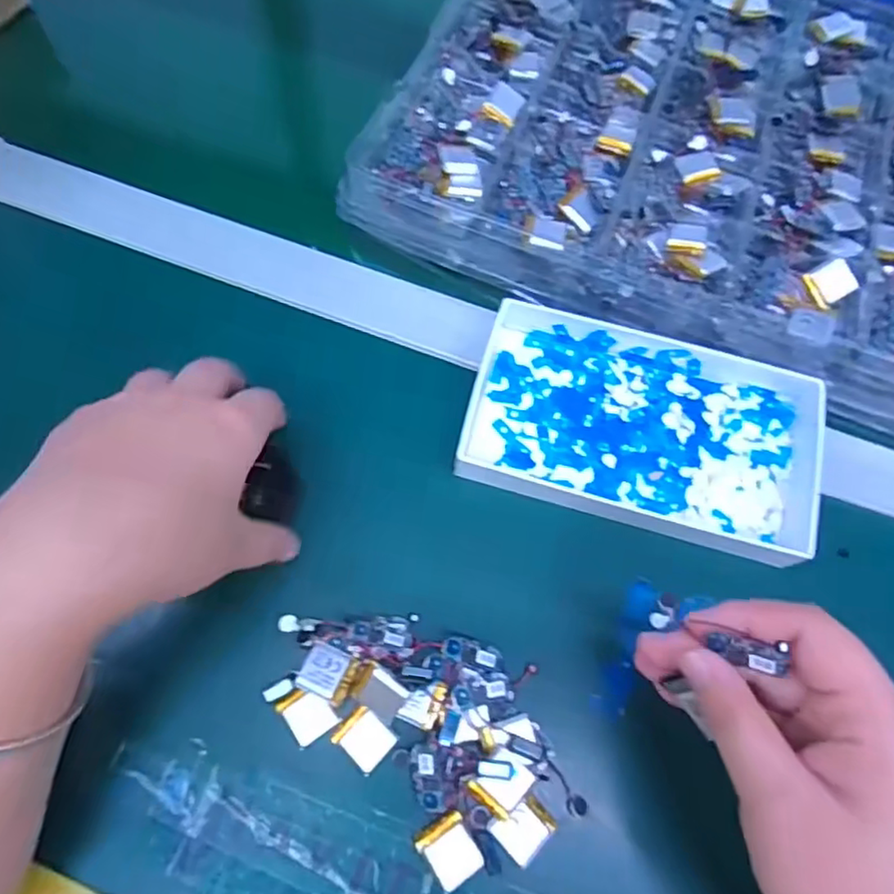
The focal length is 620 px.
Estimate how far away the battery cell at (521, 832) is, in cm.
26.2
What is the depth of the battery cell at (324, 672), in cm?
27.8
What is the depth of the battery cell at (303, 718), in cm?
27.4
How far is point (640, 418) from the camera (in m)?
0.315
